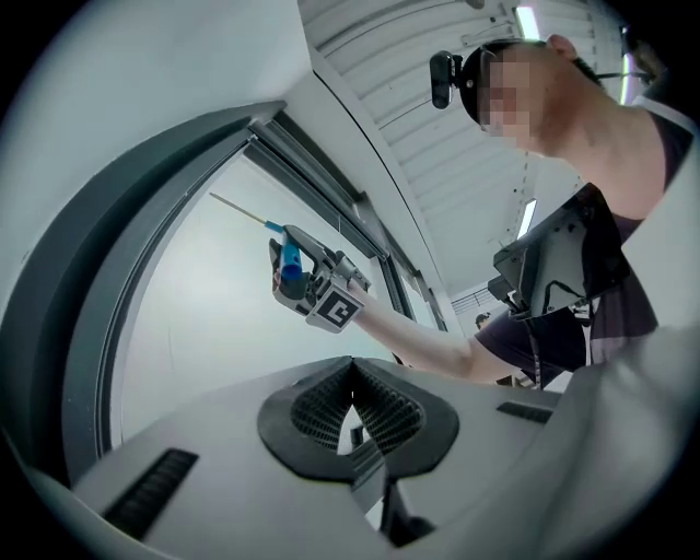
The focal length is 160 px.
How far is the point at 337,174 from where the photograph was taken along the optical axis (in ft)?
3.832

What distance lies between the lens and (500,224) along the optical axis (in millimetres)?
2224

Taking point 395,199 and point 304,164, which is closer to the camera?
point 304,164

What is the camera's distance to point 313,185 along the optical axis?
50.8 cm

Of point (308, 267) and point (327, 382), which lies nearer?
point (327, 382)

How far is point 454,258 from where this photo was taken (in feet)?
9.303

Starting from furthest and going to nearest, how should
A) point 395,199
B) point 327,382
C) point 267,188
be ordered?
1. point 395,199
2. point 267,188
3. point 327,382

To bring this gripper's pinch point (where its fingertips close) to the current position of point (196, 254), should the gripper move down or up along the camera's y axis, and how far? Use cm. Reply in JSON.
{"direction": "up", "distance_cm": 9.5}

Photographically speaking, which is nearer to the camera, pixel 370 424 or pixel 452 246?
pixel 370 424

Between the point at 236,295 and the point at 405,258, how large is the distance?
2.233 metres

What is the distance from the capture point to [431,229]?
2181 millimetres

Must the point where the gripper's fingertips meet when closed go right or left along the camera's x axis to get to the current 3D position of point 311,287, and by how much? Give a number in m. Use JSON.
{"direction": "left", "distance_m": 0.067}

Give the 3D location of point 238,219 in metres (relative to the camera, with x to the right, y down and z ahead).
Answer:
(-0.255, -0.137, 0.327)

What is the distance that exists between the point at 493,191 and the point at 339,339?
274.7 centimetres

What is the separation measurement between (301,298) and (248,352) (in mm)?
140

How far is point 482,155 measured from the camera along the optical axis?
1.294 meters

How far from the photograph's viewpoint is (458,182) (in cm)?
159.0

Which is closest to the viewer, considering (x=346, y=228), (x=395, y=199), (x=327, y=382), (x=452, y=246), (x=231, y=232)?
(x=327, y=382)

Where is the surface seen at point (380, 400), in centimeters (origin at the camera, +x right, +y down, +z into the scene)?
(1.6, 6.5, 7.5)

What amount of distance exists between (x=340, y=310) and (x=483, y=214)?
2926 millimetres

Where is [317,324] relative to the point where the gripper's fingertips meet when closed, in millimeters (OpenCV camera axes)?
(-54, 13, 122)

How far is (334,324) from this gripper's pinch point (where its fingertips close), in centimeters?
12.6

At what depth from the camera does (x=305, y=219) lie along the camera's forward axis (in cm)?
56.3

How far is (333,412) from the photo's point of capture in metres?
0.080

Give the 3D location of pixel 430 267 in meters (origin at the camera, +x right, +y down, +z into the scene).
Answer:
(1.376, -0.190, 2.651)

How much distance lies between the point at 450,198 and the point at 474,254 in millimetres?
1679

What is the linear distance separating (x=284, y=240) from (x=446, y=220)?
2.464m
